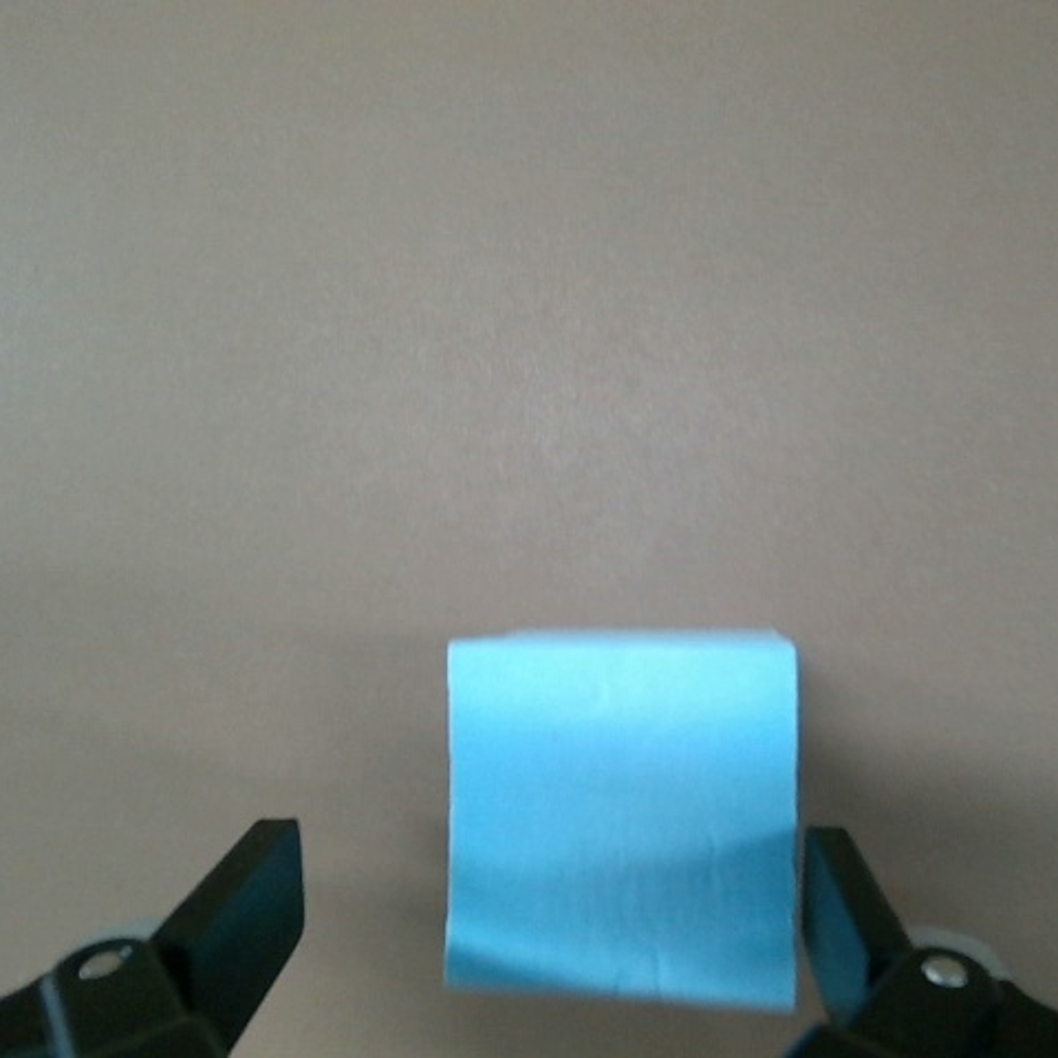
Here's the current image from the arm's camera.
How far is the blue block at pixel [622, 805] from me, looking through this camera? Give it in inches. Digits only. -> 5.8
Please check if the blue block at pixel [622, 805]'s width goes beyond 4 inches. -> no
